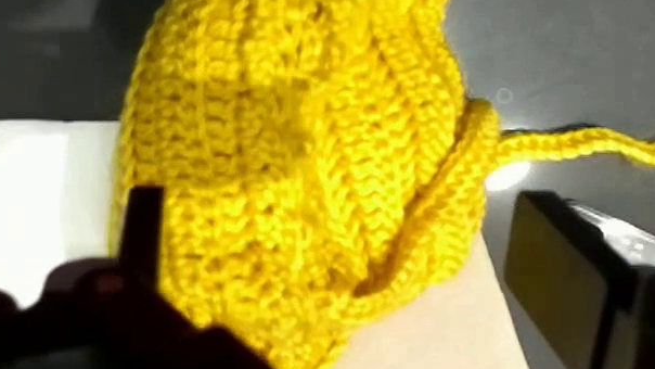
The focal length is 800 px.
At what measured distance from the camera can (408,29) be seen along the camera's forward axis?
12.21 inches

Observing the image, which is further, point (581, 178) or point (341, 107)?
point (581, 178)

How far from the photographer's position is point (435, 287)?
36.1cm

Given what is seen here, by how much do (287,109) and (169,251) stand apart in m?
0.059

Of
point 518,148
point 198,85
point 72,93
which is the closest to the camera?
point 198,85

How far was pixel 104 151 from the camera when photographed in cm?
31.1

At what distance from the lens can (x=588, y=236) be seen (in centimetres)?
14.9

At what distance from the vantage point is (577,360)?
0.147 metres

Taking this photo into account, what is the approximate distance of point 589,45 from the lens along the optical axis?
352mm

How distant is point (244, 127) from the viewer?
0.248 m

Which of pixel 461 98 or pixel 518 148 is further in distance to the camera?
pixel 518 148

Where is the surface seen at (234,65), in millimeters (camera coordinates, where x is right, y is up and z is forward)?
(-29, 37, 243)

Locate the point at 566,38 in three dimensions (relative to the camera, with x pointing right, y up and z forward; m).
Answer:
(0.098, 0.061, 0.349)

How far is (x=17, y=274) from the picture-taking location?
315mm

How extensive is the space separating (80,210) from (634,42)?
9.52 inches

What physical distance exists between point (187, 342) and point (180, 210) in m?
0.154

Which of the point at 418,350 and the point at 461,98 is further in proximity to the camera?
the point at 418,350

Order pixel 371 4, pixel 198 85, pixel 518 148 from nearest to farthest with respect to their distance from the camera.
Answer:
pixel 198 85 → pixel 371 4 → pixel 518 148

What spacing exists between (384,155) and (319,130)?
0.027 meters

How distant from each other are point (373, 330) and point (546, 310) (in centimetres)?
20.8

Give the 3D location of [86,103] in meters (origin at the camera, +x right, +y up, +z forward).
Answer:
(-0.096, 0.032, 0.307)

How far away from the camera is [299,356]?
0.296 m

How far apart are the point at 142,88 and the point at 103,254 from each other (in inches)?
3.54
